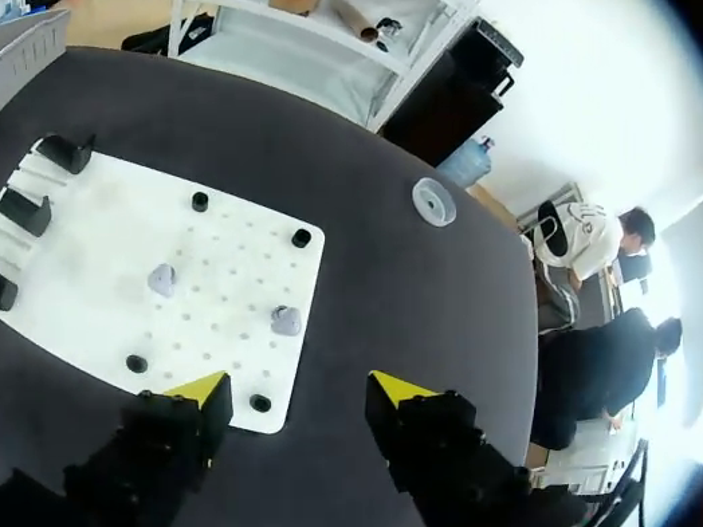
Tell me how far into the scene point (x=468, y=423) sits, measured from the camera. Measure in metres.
0.07m
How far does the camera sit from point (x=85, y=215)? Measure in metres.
0.14m
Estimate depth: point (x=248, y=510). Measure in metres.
0.13m
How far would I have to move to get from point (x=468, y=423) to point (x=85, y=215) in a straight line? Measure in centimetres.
25cm
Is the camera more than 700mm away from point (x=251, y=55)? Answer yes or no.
yes
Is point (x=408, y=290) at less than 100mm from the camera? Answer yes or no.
no
